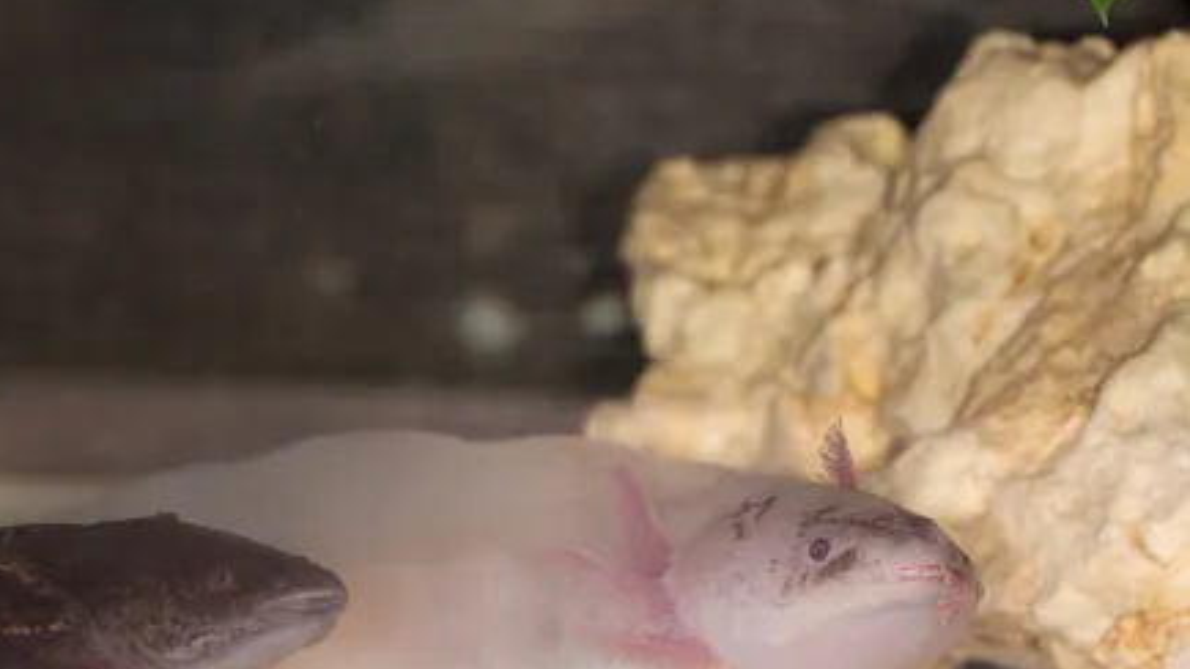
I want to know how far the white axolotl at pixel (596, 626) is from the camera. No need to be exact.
I'd say 449 mm.
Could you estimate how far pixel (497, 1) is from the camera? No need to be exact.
Somewhere near 516 mm.
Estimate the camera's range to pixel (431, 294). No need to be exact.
539 mm from the camera.
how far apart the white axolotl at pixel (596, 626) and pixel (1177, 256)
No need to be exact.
The distance is about 108 mm.
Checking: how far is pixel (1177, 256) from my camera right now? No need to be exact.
Pixel (1177, 256) sits about 465 mm away.
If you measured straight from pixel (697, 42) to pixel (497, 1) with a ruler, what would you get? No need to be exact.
About 35 mm apart.
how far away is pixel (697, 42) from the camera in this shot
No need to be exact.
About 520 mm.
